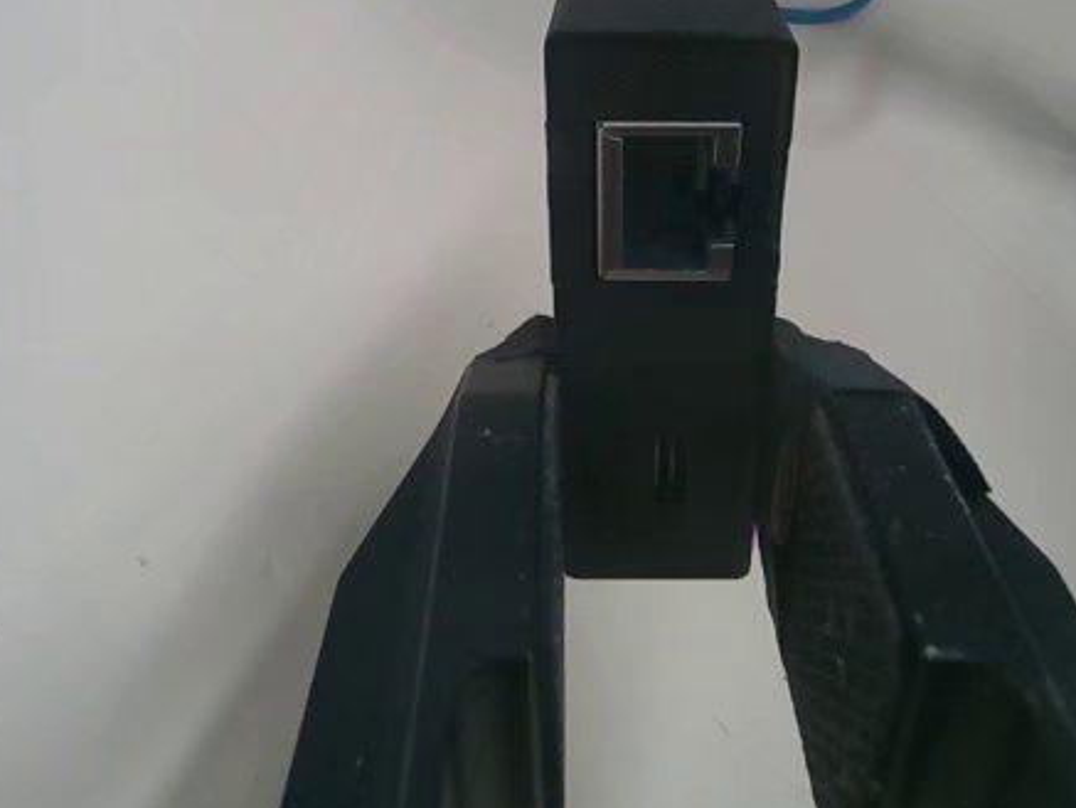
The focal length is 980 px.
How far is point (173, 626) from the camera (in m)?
0.143
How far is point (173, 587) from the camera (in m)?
0.147
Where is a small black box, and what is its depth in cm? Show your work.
Location: (668, 45)
Edges: (552, 250), (779, 250)
Size in the image = 779 − 552 = 227 px
Real size ≈ 1.9 cm
Distance from the camera = focal length × real size / size in the image = 980 × 1.9 / 227 = 8.2 cm
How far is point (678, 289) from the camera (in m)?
0.083
